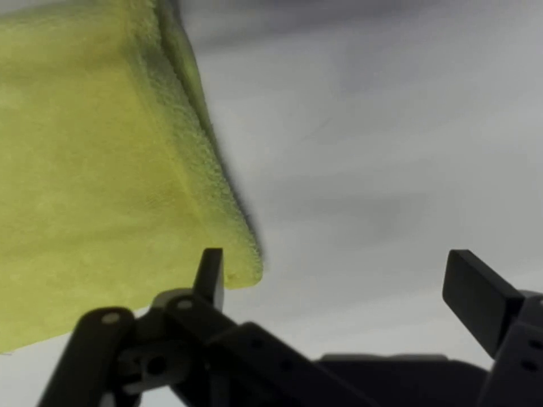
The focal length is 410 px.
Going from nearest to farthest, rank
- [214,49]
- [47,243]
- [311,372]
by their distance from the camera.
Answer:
[311,372]
[214,49]
[47,243]

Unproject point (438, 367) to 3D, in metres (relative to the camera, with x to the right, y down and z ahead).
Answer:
(0.038, 0.037, 0.095)

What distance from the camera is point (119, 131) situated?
214 millimetres

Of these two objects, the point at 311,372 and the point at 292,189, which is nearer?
the point at 311,372

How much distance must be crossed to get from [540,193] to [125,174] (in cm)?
26.6

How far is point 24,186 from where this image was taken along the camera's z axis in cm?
22.4

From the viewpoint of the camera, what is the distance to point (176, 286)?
0.281 metres

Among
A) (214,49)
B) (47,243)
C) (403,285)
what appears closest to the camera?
(214,49)

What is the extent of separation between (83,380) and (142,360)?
0.085 feet

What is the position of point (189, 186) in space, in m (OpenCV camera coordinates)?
(-0.047, -0.010, 0.236)

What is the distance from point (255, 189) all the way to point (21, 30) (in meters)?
0.140

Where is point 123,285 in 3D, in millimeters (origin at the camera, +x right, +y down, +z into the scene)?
(-98, 54, 270)

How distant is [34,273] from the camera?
0.839ft

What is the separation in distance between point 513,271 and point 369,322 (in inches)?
4.53

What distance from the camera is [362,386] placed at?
87 millimetres

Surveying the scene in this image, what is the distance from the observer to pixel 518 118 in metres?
0.250

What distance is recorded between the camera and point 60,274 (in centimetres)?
25.9

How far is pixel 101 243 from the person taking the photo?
9.87 inches

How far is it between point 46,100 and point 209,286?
0.141 m

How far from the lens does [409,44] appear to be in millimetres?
215

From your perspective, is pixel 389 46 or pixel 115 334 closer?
pixel 115 334

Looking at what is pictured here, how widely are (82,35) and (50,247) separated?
129mm

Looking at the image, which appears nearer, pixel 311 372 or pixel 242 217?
pixel 311 372
